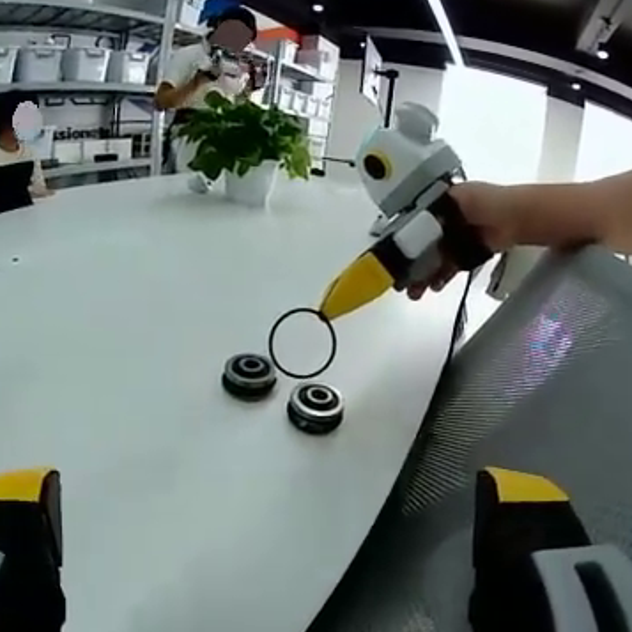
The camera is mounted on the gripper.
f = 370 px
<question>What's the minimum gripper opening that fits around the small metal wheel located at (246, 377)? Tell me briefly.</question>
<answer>4.2 cm or so.</answer>
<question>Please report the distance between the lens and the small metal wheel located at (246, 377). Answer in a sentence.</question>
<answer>It's roughly 28.9 cm from the lens.</answer>
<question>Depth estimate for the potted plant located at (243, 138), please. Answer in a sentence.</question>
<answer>That's 88.0 cm.</answer>
